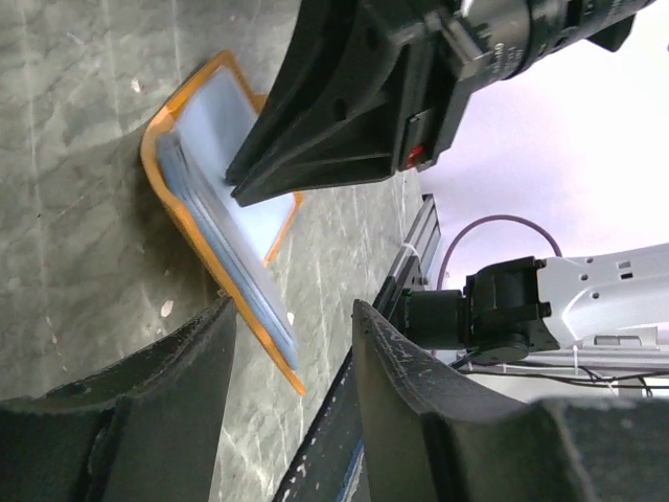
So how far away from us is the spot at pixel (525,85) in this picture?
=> 613mm
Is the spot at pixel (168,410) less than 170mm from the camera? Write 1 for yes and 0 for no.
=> 1
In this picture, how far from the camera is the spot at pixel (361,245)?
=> 415mm
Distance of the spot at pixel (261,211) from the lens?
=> 251mm
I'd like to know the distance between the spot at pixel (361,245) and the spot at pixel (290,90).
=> 235mm
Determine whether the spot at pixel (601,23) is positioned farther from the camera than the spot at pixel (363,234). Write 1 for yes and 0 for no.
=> 0
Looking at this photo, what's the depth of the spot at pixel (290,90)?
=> 193mm
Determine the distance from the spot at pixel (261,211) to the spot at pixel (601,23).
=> 179mm
